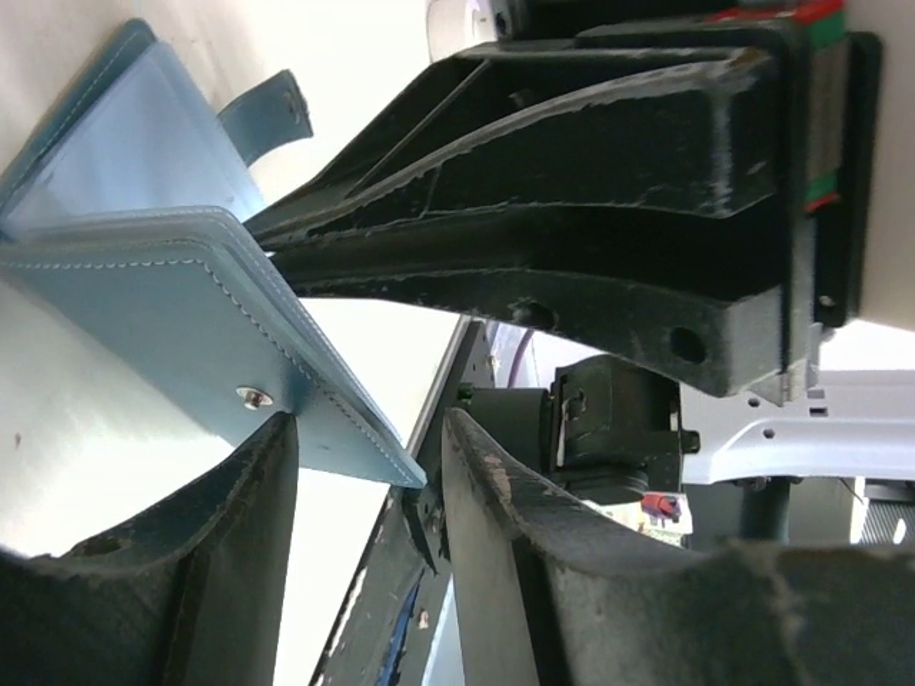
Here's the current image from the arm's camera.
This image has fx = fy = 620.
**Question:** Looking at this frame, how far are the fingertips from the card holder at (123, 149)?
A: 5cm
B: 3cm
C: 18cm
D: 10cm
**Answer:** D: 10cm

